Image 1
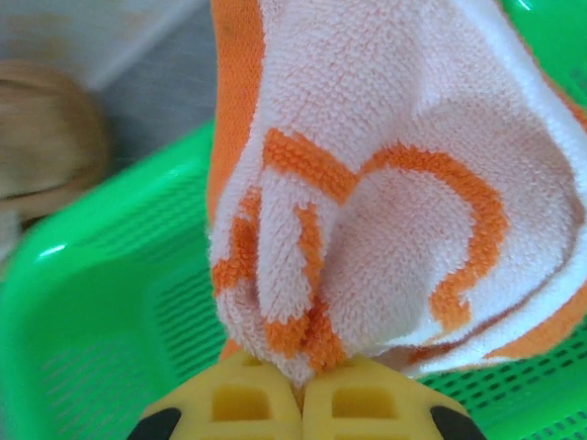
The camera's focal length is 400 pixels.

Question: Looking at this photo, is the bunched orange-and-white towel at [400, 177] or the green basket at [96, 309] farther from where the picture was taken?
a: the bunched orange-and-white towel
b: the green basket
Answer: b

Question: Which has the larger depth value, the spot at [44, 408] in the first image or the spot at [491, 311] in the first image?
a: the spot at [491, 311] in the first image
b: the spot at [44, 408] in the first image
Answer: b

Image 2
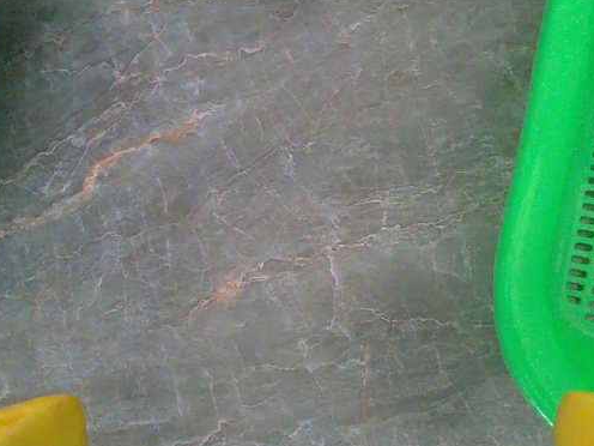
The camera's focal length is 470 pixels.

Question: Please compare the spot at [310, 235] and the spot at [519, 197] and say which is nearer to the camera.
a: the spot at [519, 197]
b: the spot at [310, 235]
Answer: a

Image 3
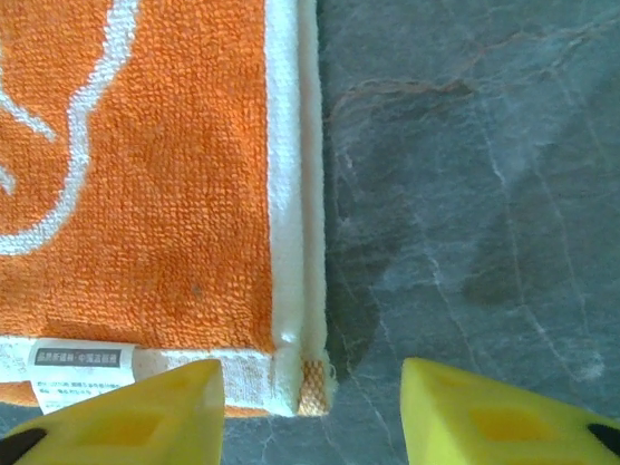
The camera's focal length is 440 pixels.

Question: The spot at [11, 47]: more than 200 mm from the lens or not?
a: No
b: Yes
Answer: a

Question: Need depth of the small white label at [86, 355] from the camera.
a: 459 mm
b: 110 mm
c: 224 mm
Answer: b

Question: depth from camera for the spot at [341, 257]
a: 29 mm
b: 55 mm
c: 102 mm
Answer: c

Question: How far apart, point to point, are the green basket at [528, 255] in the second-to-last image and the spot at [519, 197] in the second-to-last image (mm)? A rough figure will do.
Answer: 19 mm

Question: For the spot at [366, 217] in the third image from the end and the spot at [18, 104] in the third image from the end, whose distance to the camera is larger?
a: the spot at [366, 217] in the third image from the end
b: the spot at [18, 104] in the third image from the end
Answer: b

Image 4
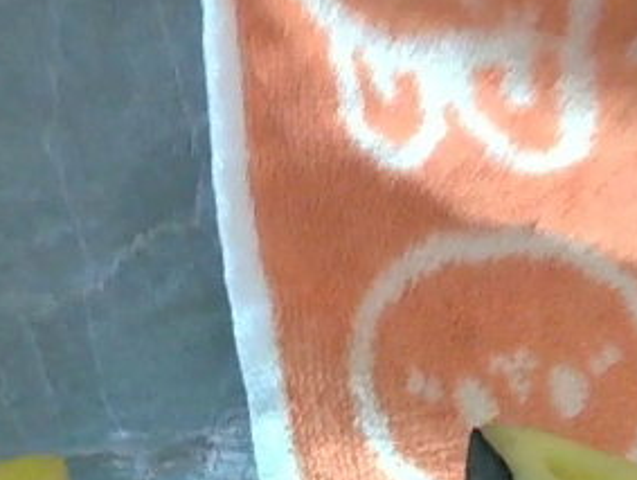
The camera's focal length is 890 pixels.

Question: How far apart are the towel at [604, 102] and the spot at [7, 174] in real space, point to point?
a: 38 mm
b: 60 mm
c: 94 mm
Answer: c

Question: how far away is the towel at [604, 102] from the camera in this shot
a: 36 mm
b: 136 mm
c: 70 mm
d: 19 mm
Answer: b

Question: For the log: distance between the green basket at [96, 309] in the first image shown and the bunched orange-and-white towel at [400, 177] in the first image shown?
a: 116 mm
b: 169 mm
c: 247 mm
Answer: c

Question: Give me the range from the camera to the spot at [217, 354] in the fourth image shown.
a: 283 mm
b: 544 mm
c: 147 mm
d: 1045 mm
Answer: c

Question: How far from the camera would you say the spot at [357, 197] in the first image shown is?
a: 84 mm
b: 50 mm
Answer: a

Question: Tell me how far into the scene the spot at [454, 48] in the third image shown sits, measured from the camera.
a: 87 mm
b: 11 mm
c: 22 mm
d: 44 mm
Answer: a

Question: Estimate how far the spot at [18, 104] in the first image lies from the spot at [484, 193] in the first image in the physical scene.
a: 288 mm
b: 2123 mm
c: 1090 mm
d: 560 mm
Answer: a

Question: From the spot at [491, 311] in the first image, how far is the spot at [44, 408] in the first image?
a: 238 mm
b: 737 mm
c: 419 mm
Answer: a

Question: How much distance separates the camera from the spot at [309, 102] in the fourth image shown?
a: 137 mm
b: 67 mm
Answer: a

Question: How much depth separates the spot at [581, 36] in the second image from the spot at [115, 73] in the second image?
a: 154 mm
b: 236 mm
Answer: a

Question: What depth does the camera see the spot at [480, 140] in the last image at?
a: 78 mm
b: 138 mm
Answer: b

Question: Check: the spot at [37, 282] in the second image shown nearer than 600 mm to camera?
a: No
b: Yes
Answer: b

